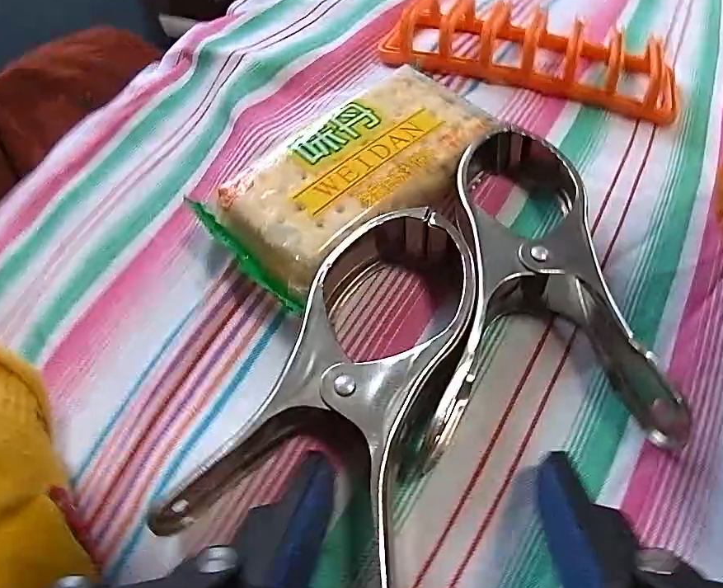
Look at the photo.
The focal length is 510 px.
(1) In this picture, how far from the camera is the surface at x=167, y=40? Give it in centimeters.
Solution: 69.4
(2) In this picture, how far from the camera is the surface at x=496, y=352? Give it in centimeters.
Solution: 13.5
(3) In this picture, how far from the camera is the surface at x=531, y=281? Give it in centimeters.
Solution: 13.1
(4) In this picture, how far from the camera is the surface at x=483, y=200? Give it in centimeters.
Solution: 16.4
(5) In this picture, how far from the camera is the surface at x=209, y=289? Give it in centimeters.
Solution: 15.8
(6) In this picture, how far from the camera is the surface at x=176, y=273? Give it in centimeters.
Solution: 16.4
